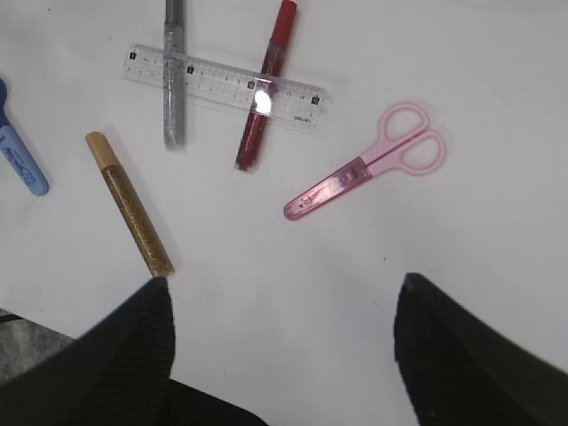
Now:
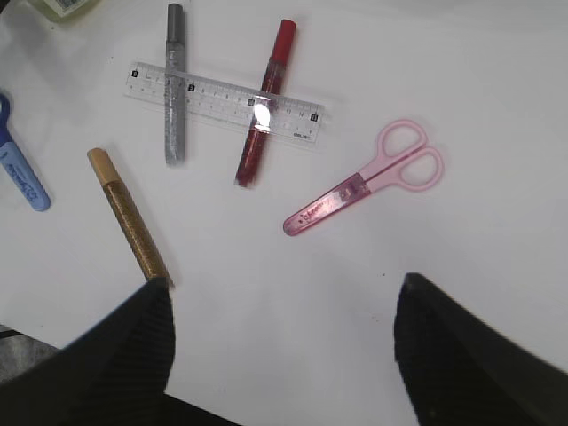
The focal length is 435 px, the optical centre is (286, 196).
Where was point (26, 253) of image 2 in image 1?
[25, 238]
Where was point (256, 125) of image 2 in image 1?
[257, 108]
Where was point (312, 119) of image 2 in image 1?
[313, 102]
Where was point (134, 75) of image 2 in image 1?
[132, 57]
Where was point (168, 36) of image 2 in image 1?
[166, 17]
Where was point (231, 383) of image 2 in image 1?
[231, 367]
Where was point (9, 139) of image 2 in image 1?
[6, 123]
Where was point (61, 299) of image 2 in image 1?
[61, 284]
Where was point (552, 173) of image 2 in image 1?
[556, 157]
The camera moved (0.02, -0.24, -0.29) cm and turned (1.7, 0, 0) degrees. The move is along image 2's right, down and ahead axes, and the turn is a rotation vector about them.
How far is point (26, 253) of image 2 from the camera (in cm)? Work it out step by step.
Match in image 1: (25, 238)
Lens distortion: small
Corrected for the turn = (25, 238) rotated by (-1.7, 0, 0) degrees = (24, 251)
Parallax in x = 24 − 26 = -2 px, too small to triangulate
Depth by eye ≈ 37.4 cm
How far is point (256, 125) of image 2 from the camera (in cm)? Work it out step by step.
Match in image 1: (257, 108)
Lens distortion: small
Corrected for the turn = (257, 108) rotated by (-1.7, 0, 0) degrees = (257, 121)
Parallax in y = 121 − 125 = -4 px, too small to triangulate
Depth by eye ≈ 32.6 cm
